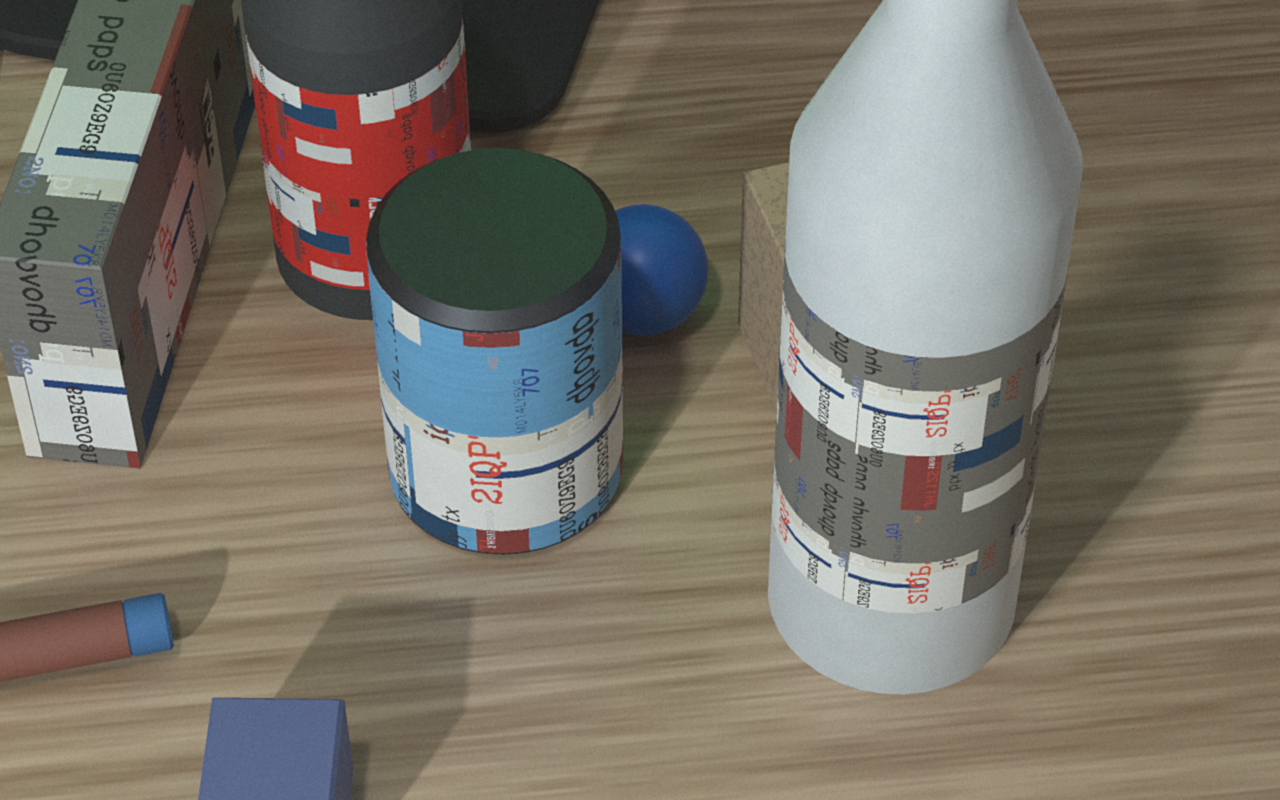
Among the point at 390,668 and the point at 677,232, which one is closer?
the point at 390,668

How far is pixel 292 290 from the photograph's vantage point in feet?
3.297

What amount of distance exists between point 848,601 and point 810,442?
0.061 meters

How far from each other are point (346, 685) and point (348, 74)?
18.5 centimetres

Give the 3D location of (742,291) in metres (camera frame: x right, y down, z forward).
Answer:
(0.033, -0.035, 0.978)

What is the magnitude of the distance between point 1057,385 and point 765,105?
16.1 centimetres

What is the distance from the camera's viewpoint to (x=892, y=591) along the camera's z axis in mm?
859

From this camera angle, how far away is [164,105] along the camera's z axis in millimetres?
938

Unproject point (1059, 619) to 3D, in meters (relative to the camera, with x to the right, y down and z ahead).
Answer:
(0.128, 0.067, 0.915)

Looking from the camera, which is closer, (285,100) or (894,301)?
(894,301)

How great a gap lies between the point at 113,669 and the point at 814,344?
0.811 ft

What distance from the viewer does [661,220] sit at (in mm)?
968

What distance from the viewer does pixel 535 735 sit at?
0.887 meters

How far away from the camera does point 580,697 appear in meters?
0.896

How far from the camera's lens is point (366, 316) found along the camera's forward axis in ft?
3.265

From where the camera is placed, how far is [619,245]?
34.31 inches

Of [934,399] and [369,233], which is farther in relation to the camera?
[369,233]
